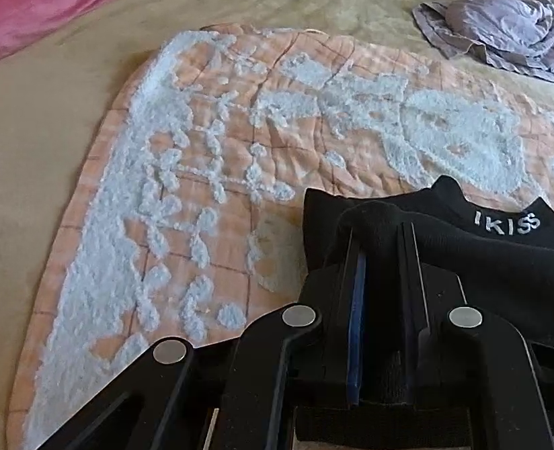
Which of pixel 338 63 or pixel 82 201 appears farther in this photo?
pixel 338 63

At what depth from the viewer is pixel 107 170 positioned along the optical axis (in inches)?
13.54

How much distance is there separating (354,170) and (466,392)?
1.172ft

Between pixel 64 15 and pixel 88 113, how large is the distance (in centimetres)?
22.5

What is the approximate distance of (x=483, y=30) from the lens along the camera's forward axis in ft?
2.202

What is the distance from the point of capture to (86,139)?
0.369 metres

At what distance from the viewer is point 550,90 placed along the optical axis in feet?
2.220

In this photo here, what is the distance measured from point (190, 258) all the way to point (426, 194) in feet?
0.727

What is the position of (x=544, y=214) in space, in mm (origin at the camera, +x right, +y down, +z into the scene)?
(291, -1, 388)

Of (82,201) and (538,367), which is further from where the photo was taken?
(82,201)

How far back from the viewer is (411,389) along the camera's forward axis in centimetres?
6.6

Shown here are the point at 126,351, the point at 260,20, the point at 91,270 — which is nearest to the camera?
the point at 126,351

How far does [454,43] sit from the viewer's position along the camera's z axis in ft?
2.177

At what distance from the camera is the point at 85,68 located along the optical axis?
1.446 ft

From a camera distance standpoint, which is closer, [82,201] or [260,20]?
[82,201]

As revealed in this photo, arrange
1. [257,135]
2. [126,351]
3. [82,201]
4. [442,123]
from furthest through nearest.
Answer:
[442,123] > [257,135] > [82,201] > [126,351]

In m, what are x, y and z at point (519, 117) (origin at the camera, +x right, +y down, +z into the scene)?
(0.364, -0.154, 0.533)

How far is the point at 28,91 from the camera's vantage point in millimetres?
395

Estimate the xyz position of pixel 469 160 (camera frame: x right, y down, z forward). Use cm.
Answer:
(23.0, -7.3, 45.5)

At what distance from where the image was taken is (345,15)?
0.676 metres

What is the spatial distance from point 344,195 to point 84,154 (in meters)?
0.249

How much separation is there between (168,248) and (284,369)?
0.258m

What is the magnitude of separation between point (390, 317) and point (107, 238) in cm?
25.8
